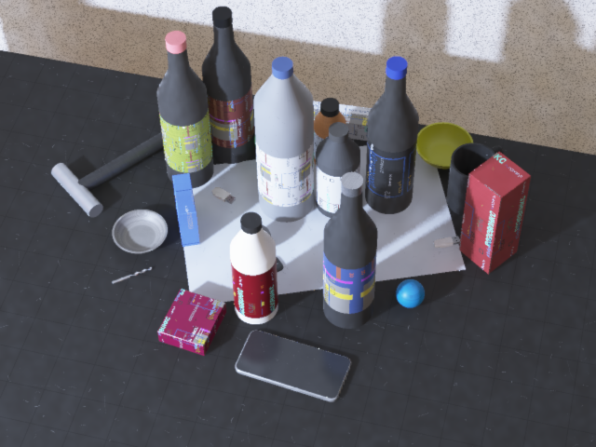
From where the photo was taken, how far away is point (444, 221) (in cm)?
220.8

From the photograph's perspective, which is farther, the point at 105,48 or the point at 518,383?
the point at 105,48

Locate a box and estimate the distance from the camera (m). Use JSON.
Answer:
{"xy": [185, 209], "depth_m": 2.123}

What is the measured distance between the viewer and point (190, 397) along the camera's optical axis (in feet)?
6.620

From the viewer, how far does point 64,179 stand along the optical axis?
2239mm

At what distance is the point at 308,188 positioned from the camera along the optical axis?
2.173 meters

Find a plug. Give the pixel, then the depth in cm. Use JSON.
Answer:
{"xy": [223, 195], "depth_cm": 223.7}

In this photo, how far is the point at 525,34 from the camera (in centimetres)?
251.3

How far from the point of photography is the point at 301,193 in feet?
7.100

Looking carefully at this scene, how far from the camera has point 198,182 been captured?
2249mm

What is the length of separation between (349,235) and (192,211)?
30.5 cm

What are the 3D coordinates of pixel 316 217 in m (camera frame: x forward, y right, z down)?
(2.216, 0.029, -0.010)

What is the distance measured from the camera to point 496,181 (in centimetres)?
201.7

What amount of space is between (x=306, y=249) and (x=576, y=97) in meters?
0.715

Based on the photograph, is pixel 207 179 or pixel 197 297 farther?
pixel 207 179

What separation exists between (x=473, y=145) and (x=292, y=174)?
29.2 cm

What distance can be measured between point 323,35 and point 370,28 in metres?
0.097

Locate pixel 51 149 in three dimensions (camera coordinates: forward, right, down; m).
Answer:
(2.310, -0.407, -0.122)
